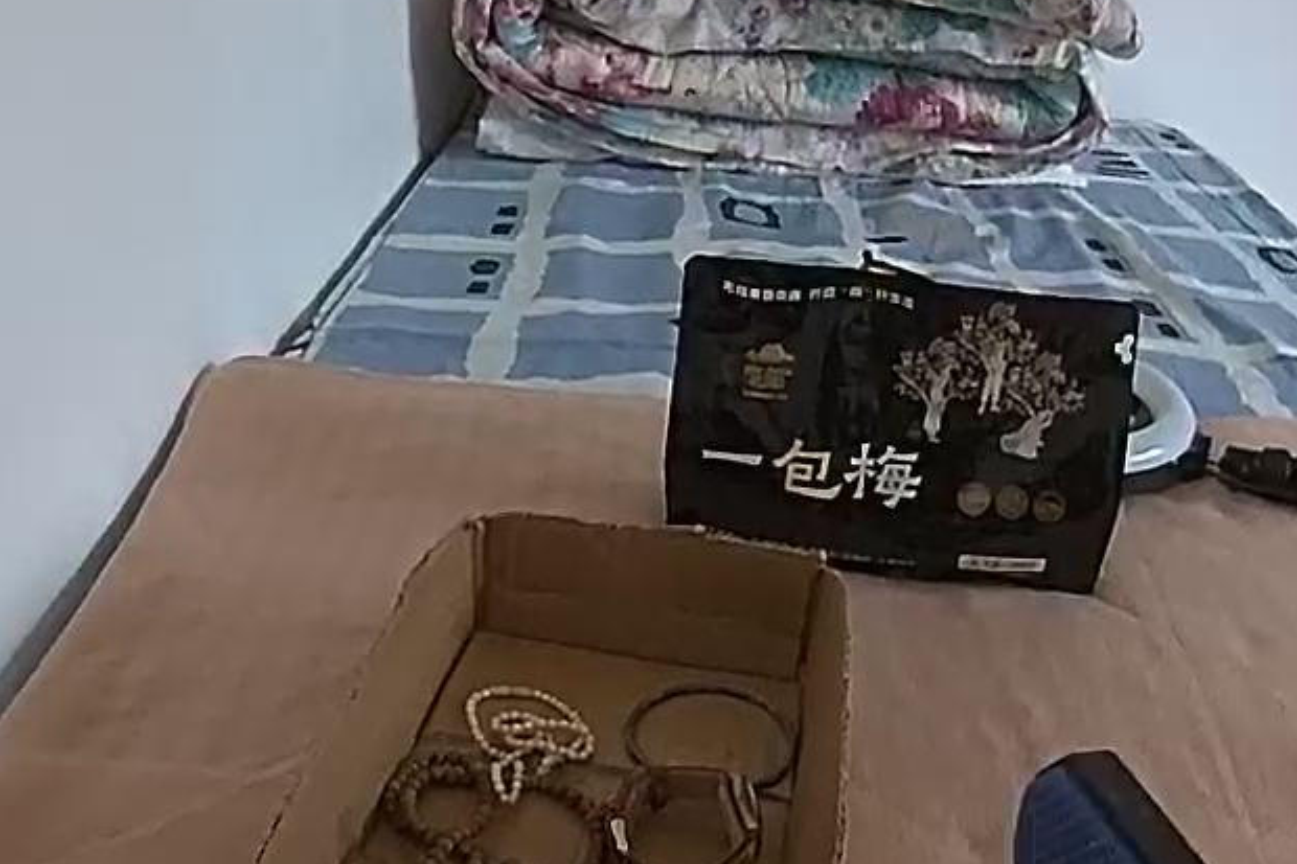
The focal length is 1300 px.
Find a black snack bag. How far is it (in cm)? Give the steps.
Position in the image: (879, 419)
Opposite edges: (876, 569), (918, 277)
Size in pixels = √((918 − 876)² + (569 − 277)²) = 295 px
Real size ≈ 14.6 cm
Depth = focal length × real size ÷ size in pixels = 1300 × 14.6 ÷ 295 = 64.3 cm
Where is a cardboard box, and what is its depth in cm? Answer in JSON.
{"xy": [599, 618], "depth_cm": 56.2}
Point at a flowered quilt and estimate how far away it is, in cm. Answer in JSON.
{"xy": [785, 13], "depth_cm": 127.8}
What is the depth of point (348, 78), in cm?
109.7
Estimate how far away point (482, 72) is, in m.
1.312
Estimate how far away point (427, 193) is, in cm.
127.2
